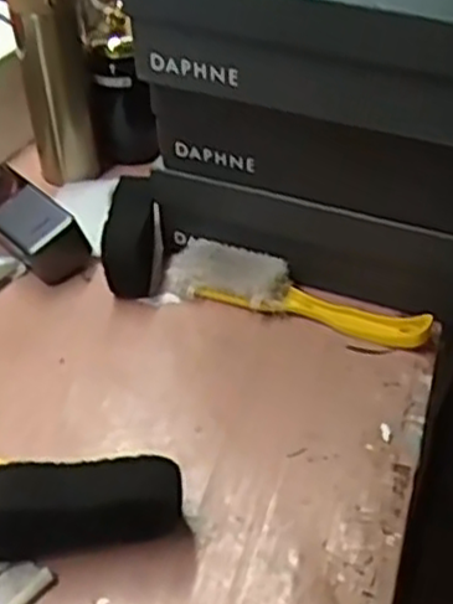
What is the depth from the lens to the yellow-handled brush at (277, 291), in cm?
73.9
